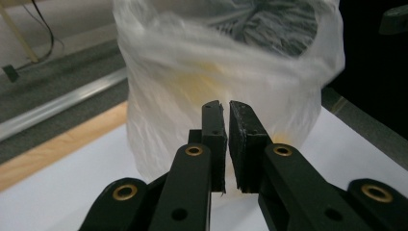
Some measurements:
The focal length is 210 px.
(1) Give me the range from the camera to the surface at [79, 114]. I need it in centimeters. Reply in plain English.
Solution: Around 112.6 cm.
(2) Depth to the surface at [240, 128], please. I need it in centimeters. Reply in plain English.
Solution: 8.5 cm, roughly.
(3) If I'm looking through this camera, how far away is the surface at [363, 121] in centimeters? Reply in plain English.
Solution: I'd say 134.5 cm.
